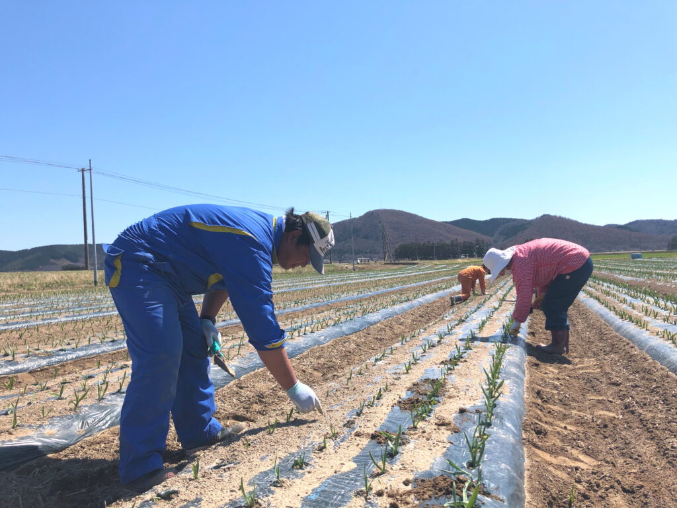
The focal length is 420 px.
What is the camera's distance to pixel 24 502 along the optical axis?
206cm

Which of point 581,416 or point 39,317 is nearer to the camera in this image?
point 581,416

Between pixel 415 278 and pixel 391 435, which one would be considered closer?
pixel 391 435

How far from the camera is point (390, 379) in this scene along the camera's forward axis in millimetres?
3459

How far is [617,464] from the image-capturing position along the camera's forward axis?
2369 millimetres

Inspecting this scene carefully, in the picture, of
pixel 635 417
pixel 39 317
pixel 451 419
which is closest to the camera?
pixel 451 419

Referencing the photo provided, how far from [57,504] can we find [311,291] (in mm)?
13027

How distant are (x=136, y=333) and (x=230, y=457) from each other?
839 mm

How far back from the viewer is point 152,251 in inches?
83.4

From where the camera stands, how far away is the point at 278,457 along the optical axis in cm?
212

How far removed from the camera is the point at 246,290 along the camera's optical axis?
197cm

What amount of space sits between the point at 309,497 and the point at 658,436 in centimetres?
235

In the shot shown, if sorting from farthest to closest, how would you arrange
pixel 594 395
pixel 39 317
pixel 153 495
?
pixel 39 317
pixel 594 395
pixel 153 495

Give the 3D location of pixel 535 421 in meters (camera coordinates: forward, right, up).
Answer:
(2.88, 1.35, -1.14)

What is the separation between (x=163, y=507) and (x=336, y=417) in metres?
1.16

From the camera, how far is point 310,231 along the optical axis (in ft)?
7.45

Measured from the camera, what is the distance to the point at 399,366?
3.92 meters

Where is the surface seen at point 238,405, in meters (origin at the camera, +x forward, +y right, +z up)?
(3.33, -0.79, -1.20)

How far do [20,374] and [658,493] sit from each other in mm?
5300

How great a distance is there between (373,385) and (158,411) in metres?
1.78

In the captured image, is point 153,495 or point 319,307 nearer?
point 153,495

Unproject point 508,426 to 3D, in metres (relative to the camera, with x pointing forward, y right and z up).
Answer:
(2.43, 0.98, -1.00)

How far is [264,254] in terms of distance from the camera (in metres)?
2.08
